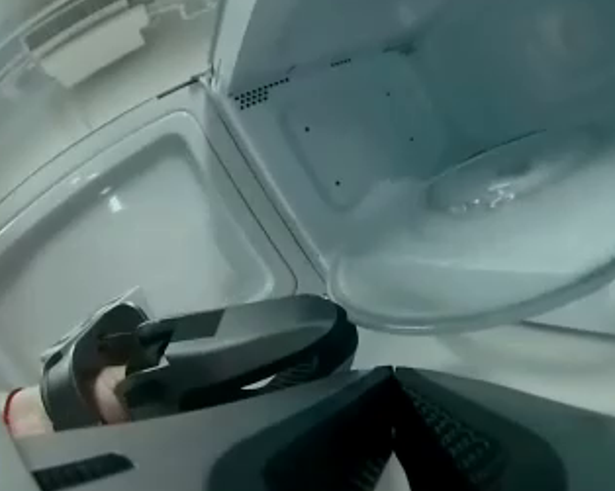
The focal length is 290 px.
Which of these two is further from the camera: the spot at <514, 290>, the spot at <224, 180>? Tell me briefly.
The spot at <224, 180> lies farther out.
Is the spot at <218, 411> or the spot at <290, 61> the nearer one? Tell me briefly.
The spot at <218, 411>, by the look of it.
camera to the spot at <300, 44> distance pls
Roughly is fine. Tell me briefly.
Maybe 23 centimetres.
